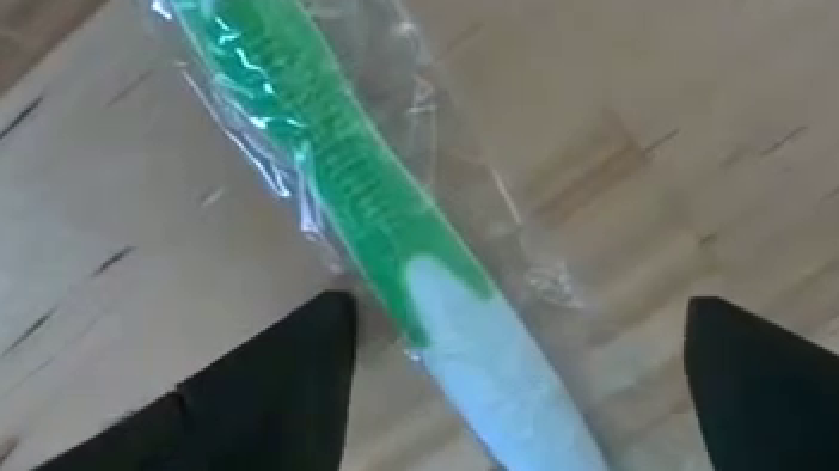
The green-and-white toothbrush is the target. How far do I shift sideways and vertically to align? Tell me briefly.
2.0 cm to the left and 3.1 cm up, roughly.
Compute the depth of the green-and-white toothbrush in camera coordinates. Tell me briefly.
Somewhere near 7.9 cm.
